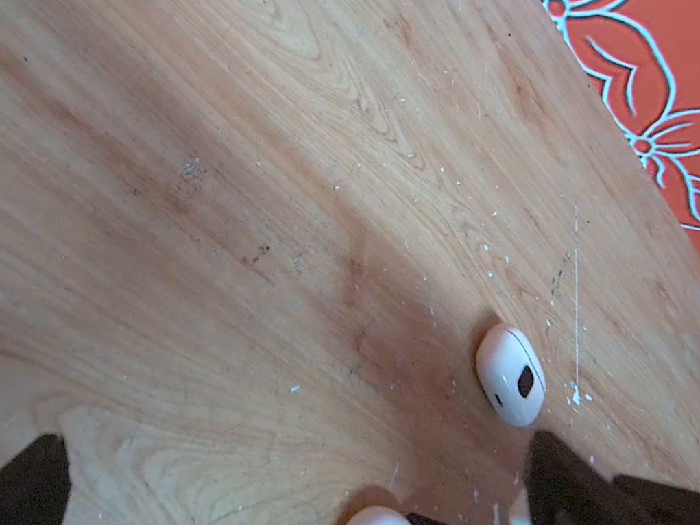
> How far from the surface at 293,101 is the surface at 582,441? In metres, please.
0.331 metres
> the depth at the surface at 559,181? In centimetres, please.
46.0 centimetres
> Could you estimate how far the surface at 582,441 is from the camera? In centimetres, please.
40.1 centimetres
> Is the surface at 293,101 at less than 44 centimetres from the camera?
yep
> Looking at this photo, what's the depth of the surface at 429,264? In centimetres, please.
30.4 centimetres
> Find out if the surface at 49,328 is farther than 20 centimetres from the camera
nope
